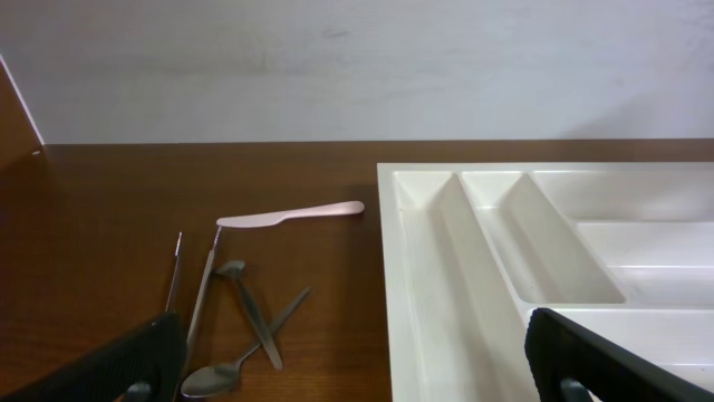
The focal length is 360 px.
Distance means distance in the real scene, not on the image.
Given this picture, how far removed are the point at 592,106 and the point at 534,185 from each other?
310 millimetres

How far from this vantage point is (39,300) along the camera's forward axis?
12.95 inches

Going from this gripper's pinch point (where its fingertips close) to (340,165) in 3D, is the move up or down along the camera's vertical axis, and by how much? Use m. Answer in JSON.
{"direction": "up", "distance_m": 0.088}

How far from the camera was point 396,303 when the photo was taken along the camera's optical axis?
0.271m

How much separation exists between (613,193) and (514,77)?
244mm

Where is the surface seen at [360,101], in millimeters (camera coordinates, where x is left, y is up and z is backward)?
(-3, 167, -599)

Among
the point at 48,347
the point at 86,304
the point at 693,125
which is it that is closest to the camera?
the point at 48,347

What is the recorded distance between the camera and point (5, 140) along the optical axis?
578 mm

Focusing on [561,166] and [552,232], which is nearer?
[552,232]

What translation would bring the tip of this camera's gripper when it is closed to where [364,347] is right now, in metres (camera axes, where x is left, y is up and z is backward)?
(-0.005, -0.081, -0.189)

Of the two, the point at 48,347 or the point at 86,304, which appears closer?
the point at 48,347

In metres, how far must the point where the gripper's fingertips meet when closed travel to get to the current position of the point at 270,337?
0.220

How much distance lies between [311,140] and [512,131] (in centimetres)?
34.8

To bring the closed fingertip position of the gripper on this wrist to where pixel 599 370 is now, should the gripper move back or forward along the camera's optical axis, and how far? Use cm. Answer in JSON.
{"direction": "back", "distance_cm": 2.7}

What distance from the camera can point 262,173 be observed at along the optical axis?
532 mm

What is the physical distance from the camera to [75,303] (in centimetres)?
32.5

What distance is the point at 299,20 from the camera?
0.539m

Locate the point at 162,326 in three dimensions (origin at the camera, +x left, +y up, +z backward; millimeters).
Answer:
(47, -30, -86)

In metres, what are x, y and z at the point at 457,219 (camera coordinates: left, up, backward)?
(-0.106, -0.019, -0.389)

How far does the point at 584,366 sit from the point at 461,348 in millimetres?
228

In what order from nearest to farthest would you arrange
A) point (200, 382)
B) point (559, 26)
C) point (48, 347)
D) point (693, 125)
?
point (200, 382) → point (48, 347) → point (559, 26) → point (693, 125)

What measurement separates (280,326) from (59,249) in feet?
0.922

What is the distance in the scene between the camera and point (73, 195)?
0.488m

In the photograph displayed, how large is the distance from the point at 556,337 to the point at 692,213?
1.643 feet

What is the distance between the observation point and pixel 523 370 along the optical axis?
242mm

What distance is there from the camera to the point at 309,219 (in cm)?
43.0

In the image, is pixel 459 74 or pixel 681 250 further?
pixel 459 74
